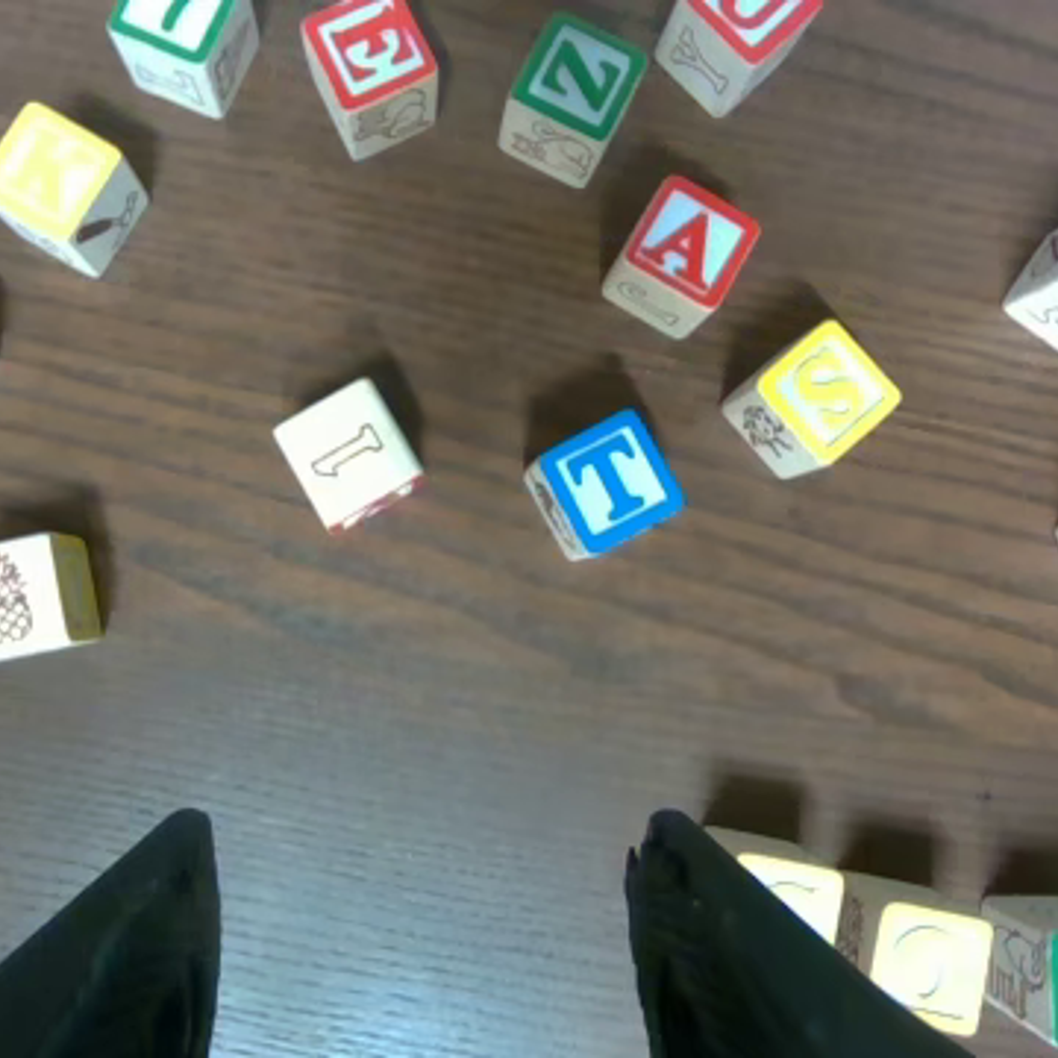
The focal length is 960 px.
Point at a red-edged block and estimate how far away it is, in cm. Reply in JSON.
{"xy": [677, 268], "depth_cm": 25.9}
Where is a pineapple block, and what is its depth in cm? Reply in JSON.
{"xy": [16, 583], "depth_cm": 24.7}
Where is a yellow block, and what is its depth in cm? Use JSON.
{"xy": [48, 171], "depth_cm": 25.6}
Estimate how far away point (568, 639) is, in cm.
28.0
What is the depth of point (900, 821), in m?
0.279
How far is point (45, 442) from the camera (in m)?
0.281
